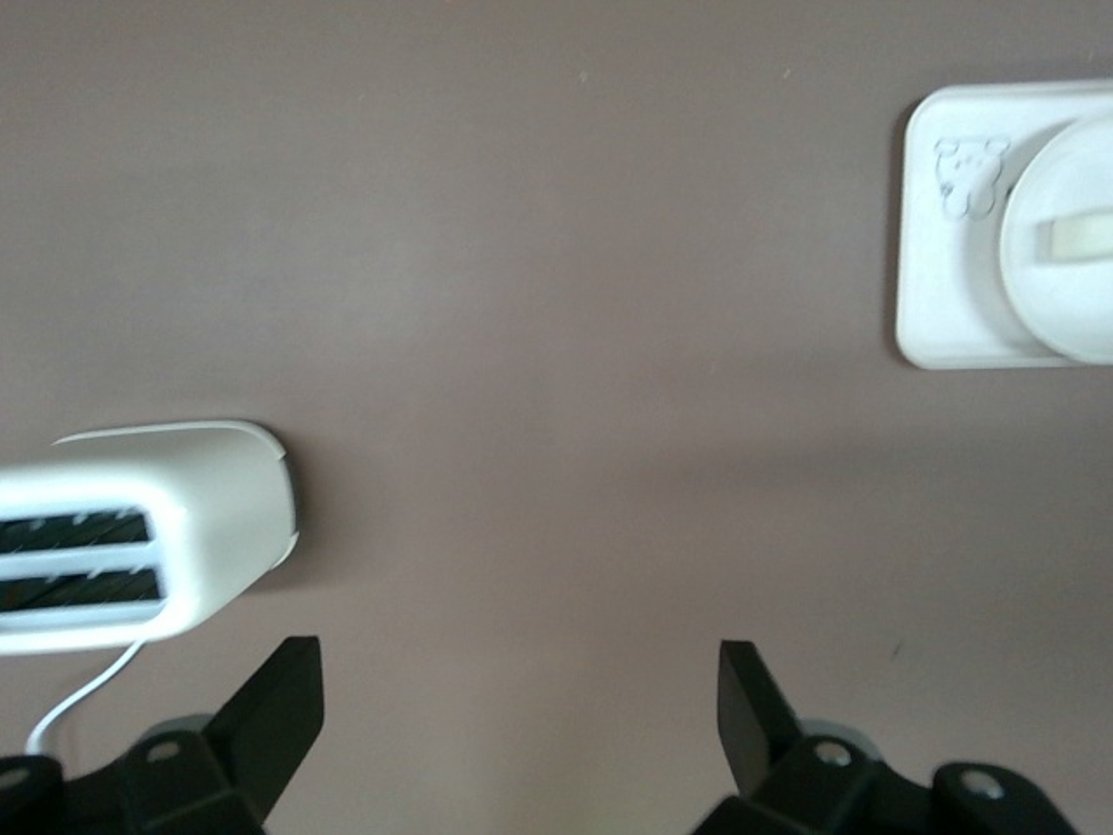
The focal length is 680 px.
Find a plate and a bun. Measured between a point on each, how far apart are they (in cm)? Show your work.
Plate: at (1053, 313), depth ≈ 56.4 cm
Bun: at (1079, 239), depth ≈ 55.1 cm
Gap in the image plane ≈ 6.1 cm
Depth gap = 56.4 - 55.1 = 1.3 cm
Total distance = sqrt(gap in the image plane^2 + depth gap^2) = sqrt(6.1^2 + 1.3^2) = 6.2 cm
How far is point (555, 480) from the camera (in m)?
0.595
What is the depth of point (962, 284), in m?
0.560
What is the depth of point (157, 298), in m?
0.572
